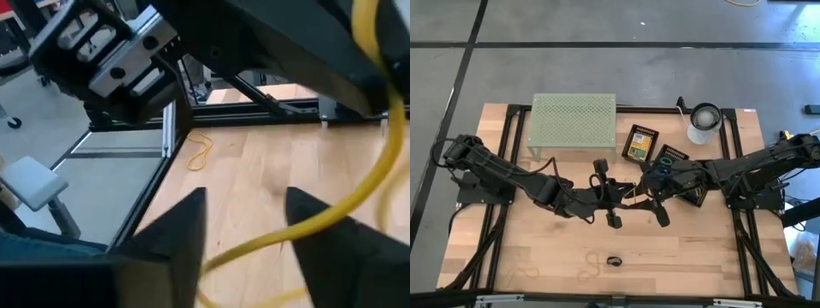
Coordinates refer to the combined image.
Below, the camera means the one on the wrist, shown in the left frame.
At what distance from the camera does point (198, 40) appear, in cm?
10.8 cm
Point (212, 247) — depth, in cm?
39.0 cm
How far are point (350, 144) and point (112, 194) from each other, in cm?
155.7 cm
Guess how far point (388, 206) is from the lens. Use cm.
36.7 cm
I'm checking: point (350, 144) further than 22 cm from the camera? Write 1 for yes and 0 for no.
1
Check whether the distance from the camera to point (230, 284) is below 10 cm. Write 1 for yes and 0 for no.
0
